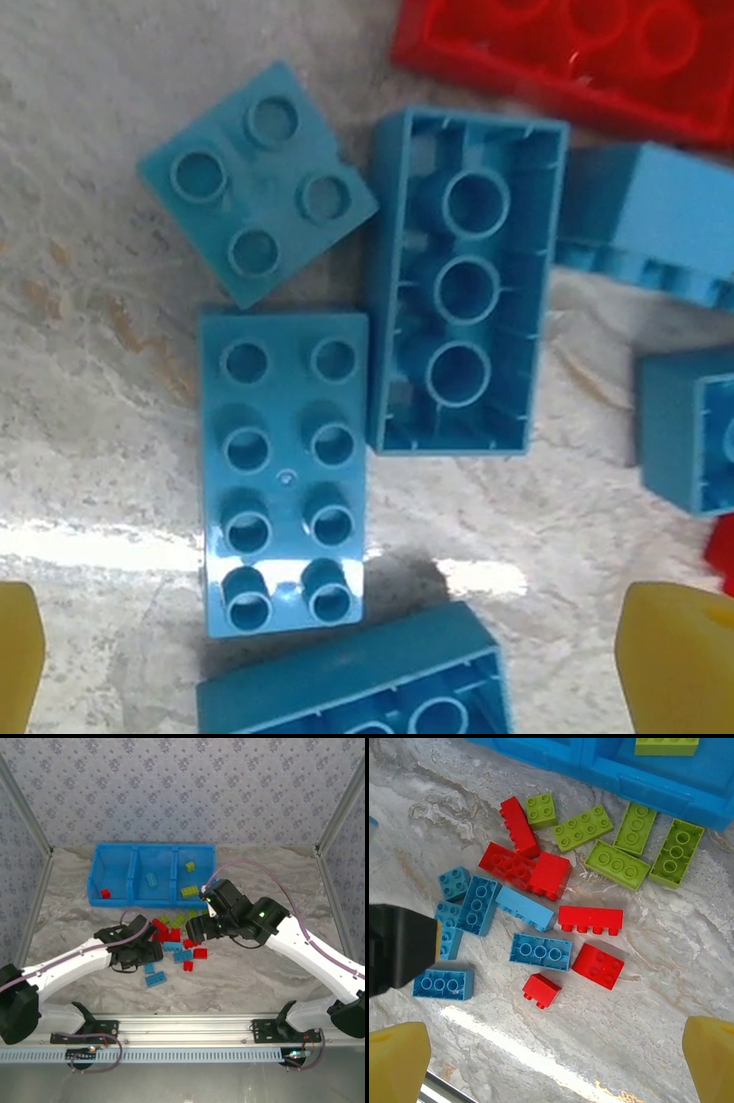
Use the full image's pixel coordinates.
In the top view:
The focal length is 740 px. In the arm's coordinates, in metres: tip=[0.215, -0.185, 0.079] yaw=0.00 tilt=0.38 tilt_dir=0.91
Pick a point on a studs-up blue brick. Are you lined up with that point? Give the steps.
Studs-up blue brick: pixel (285, 469)
Where the gripper would land: (267, 494)
Gap right in the image ≈ 0.003 m
Gap up in the image ≈ 0.005 m
Image right, in the arm's axes = (cos(yaw), sin(yaw)) = (cos(0.00), sin(0.00)) = (1.000, 0.000)
Image up, in the arm's axes = (-sin(yaw), cos(yaw)) = (0.000, 1.000)
Move = gap right · image right + gap up · image up = 0.003 · (1.000, 0.000) + 0.005 · (0.000, 1.000) = (0.003, 0.005) m
New position = tip + move = (0.215, -0.185) + (0.003, 0.005) = (0.218, -0.180) m
Length of the move = √(0.003² + 0.005²) = 0.006 m
Lined up (within 0.02 m)? 0.006 < 0.02, so yes
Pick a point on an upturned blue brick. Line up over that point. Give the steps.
Upturned blue brick: pixel (356, 722)
Where the gripper would land: (267, 494)
Gap right in the image ≈ 0.017 m
Gap up in the image ≈ -0.051 m
Image right, in the arm's axes = (cos(yaw), sin(yaw)) = (cos(0.00), sin(0.00)) = (1.000, 0.000)
Image up, in the arm's axes = (-sin(yaw), cos(yaw)) = (0.000, 1.000)
Move = gap right · image right + gap up · image up = 0.017 · (1.000, 0.000) + (-0.051) · (0.000, 1.000) = (0.017, -0.051) m
New position = tip + move = (0.215, -0.185) + (0.017, -0.051) = (0.232, -0.236) m
Length of the move = √(0.017² + (-0.051)²) = 0.054 m
Lined up already (within 0.02 m)? 0.054 ≥ 0.02, so no
